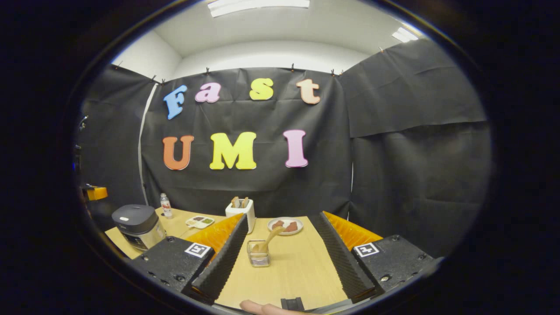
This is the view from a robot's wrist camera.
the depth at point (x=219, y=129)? 99.5 centimeters.
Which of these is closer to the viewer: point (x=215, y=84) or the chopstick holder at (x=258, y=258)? The chopstick holder at (x=258, y=258).
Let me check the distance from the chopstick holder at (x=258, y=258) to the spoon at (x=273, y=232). 12.9 centimeters.
